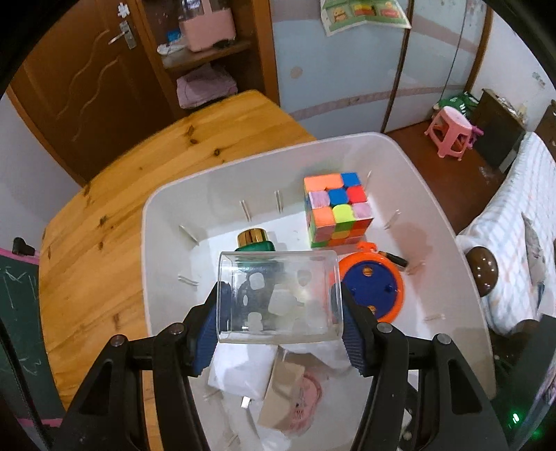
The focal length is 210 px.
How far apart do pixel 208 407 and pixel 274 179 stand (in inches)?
8.96

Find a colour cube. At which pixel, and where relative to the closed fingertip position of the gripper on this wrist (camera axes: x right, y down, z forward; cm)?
(336, 208), offset (5.2, -5.6, 5.5)

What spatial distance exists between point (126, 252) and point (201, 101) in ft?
2.70

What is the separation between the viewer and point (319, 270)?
0.355ft

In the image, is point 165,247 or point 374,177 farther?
point 374,177

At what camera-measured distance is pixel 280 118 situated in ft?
1.11

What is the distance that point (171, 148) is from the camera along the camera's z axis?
33.6cm

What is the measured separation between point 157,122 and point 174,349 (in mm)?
1448

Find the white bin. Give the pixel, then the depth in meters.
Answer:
[431, 212], 0.151 meters

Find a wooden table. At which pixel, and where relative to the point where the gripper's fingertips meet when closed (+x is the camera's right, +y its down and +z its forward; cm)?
(104,243), offset (-28.2, -1.6, 13.2)

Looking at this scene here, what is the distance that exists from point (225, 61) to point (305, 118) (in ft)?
1.76

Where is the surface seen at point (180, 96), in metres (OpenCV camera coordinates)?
(-0.467, -0.645, 0.786)

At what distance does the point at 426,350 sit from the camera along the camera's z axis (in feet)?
0.20

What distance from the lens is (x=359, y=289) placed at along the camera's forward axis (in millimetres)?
174

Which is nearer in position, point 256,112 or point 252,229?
point 252,229

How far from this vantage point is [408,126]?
1.29 m

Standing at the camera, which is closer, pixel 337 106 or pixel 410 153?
pixel 337 106

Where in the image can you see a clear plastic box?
(278,298)

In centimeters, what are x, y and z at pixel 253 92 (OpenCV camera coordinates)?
(-5.6, -30.6, 39.5)

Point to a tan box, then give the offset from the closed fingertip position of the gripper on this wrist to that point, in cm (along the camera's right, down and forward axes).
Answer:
(283,392), offset (0.4, 8.2, -0.7)

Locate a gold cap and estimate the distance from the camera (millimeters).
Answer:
(252, 238), 203 millimeters

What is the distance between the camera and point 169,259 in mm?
184

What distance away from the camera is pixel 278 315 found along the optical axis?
97mm
